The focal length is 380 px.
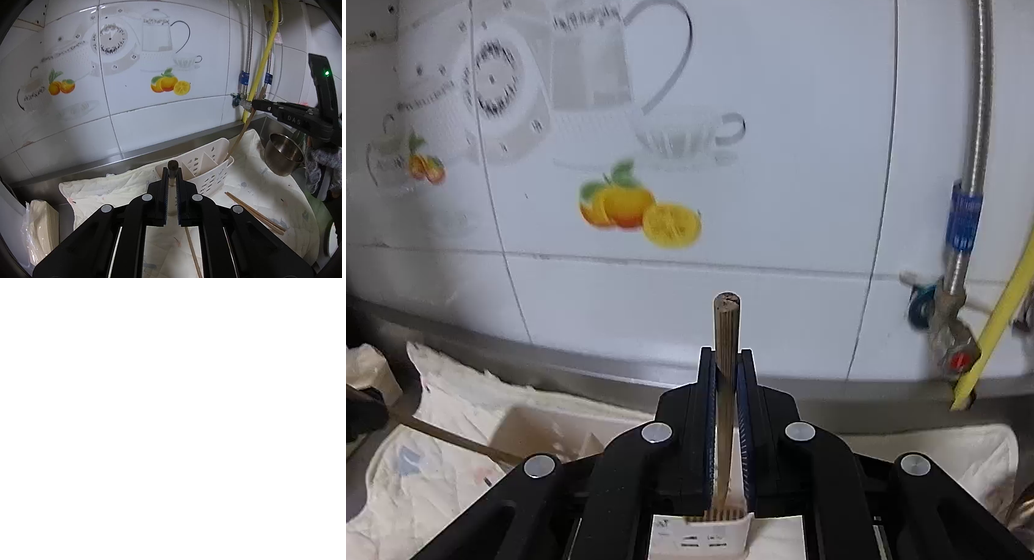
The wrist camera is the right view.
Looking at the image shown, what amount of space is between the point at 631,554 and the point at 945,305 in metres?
0.26

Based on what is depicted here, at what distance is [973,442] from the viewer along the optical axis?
10.97 inches

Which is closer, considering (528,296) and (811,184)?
(811,184)

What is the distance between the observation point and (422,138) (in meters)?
0.29

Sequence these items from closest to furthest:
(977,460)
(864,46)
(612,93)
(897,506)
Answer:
(897,506) → (864,46) → (612,93) → (977,460)

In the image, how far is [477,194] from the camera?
0.31 m

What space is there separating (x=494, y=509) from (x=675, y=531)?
0.724ft

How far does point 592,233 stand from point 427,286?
282 millimetres

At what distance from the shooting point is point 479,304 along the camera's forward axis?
38.3 cm

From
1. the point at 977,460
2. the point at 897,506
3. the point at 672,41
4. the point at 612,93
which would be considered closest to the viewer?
the point at 897,506

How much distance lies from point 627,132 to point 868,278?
8.31 inches

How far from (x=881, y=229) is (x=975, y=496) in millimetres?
316

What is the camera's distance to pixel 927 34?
16.8 centimetres

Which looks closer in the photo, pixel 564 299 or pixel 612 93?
pixel 612 93

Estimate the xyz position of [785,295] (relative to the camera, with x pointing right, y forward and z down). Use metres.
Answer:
(0.075, 0.290, 0.012)

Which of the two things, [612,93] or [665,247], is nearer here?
[612,93]

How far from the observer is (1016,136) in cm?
17.8

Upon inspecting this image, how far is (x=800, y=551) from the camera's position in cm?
27.1

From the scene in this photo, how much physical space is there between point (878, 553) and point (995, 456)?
40.2cm

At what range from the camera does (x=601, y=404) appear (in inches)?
14.27

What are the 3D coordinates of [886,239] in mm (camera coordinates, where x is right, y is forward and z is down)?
(143, 247, -29)

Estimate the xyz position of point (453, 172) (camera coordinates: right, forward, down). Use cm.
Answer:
(-23.3, 30.4, -10.0)

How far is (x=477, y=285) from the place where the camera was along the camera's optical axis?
0.37 metres
